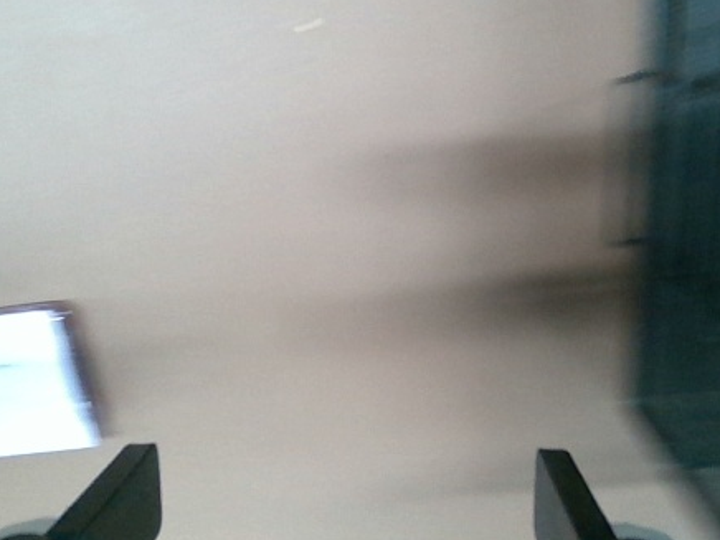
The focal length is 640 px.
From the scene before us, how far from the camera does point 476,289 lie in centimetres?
35.5

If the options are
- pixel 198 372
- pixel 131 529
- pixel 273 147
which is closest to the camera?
pixel 131 529

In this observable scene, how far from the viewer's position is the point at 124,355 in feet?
1.223

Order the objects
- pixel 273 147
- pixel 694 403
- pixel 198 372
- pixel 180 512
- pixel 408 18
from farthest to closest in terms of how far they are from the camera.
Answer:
1. pixel 180 512
2. pixel 198 372
3. pixel 273 147
4. pixel 408 18
5. pixel 694 403

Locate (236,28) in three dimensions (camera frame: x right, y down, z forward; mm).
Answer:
(-62, -121, 318)

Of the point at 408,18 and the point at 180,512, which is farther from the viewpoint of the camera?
the point at 180,512

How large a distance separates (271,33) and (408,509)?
0.942 feet

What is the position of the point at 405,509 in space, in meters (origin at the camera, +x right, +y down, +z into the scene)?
(0.028, 0.146, 0.398)

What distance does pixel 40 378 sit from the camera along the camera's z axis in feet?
1.206

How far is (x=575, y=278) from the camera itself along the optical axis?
1.152ft

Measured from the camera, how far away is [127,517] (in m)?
0.139

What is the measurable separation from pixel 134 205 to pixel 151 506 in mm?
225

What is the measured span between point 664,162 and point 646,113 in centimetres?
3.5

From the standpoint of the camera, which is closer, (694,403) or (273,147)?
(694,403)

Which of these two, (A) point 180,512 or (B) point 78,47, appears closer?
(B) point 78,47

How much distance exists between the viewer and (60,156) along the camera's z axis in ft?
1.113

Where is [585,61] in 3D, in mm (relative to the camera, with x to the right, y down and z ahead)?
(116, -107, 316)

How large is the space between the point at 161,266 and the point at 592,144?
24.2 centimetres

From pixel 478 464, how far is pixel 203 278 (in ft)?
0.641

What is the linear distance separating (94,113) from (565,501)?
30.0 cm

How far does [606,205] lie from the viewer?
0.338 meters

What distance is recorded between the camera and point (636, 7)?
0.307 m

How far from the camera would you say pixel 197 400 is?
380 mm
